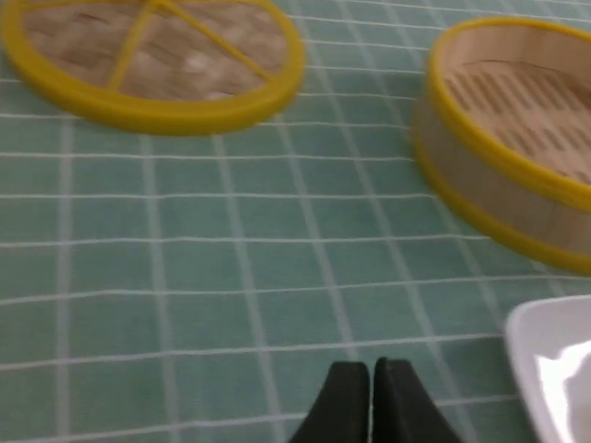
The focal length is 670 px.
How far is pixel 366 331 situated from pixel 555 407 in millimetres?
106

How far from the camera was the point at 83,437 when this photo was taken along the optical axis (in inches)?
11.92

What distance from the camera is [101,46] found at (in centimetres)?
48.3

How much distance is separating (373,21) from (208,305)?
37.9 centimetres

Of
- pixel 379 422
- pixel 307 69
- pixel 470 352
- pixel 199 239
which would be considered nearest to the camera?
pixel 379 422

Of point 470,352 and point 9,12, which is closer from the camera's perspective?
point 470,352

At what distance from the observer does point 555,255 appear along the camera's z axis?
1.384 feet

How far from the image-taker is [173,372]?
0.33m

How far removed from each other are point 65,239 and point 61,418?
11.2cm

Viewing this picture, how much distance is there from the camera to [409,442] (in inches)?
3.35

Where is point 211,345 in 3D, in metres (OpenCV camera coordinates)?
(-0.043, 0.064, 0.346)

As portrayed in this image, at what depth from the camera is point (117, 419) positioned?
1.020 ft

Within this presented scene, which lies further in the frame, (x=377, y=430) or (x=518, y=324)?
(x=518, y=324)

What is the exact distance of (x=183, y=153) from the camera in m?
0.46

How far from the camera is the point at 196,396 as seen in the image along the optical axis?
32.4 centimetres

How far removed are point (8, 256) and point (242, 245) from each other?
12.5 cm

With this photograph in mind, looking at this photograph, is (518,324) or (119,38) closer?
(518,324)

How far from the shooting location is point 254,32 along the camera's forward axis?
538 mm

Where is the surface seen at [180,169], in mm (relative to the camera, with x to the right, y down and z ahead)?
(-74, -34, 442)

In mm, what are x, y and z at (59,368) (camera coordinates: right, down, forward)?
(-111, 70, 326)

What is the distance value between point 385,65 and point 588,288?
0.873 feet

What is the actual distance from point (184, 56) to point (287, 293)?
0.21 metres

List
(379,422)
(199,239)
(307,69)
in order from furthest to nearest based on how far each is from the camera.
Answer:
(307,69) → (199,239) → (379,422)
